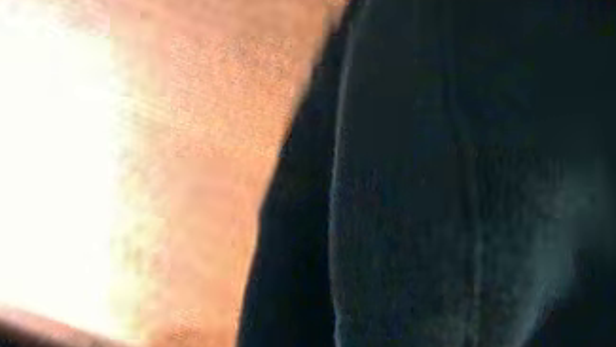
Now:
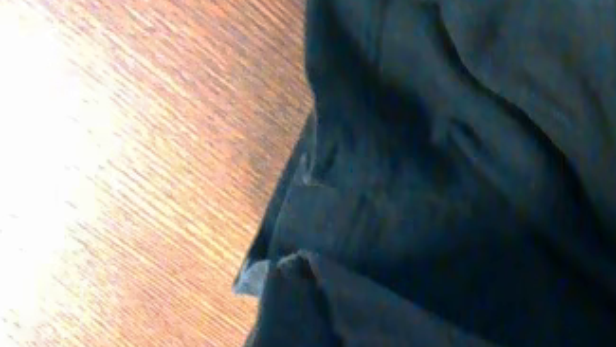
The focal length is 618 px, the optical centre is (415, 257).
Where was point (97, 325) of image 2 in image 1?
[168, 228]
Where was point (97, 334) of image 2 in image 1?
[171, 235]
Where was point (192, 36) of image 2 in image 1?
out of view
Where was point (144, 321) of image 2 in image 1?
[202, 215]
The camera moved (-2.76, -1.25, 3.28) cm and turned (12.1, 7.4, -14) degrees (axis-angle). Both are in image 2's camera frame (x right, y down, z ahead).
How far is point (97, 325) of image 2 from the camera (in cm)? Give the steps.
Match in image 1: (168, 228)
Lens distortion: small
With the camera's turn undone = (168, 228) rotated by (-12.1, -7.4, 14) degrees = (69, 287)
Parallax in y = 287 − 325 = -38 px
Pixels from centre = 287 − 257 = 30 px
Depth = (focal length × move down − pixels from centre × move ahead) ÷ parallax = (618 × (-1.25) − 30 × 3.28) ÷ (-38) = (-772.5 − 98.4) ÷ (-38) = -870.9 ÷ (-38) = 22.9 cm
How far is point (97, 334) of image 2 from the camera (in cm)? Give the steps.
Match in image 1: (171, 235)
Lens distortion: small
With the camera's turn undone = (171, 235) rotated by (-12.1, -7.4, 14) degrees = (70, 295)
Parallax in y = 295 − 334 = -39 px
Pixels from centre = 295 − 257 = 38 px
Depth = (focal length × move down − pixels from centre × move ahead) ÷ parallax = (618 × (-1.25) − 38 × 3.28) ÷ (-39) = (-772.5 − 124.64) ÷ (-39) = -897.14 ÷ (-39) = 23.0 cm
